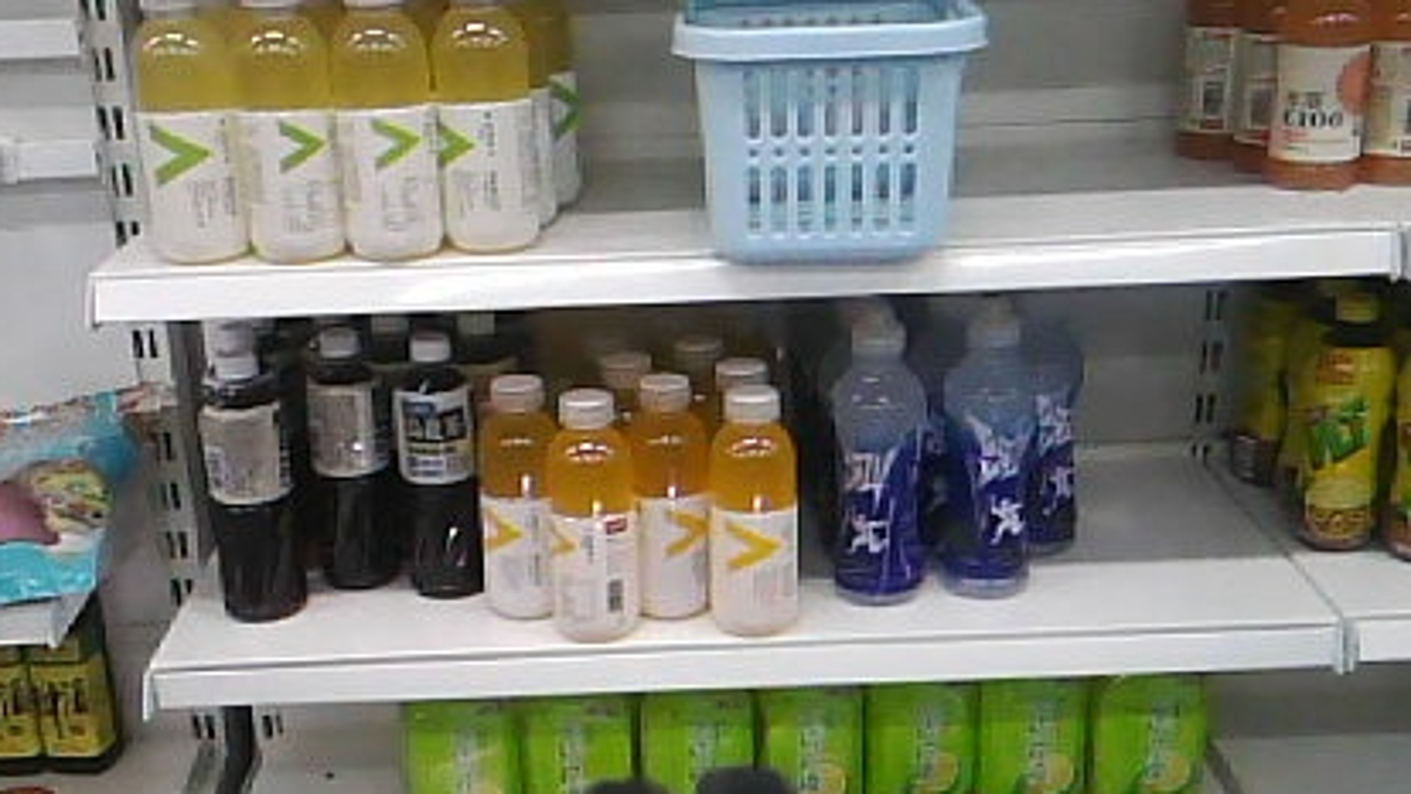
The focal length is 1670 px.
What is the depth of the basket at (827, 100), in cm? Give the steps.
True size ≈ 16.2 cm
Edges: (699, 106), (958, 94)
Size in the image = sqrt((958 - 699)^2 + (106 - 94)^2) = 259 px
Distance = focal length * true size / size in the image = 1670 * 16.2 / 259 = 104.5 cm
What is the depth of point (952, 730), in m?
1.452
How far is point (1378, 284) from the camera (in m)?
1.320
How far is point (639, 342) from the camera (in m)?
1.382
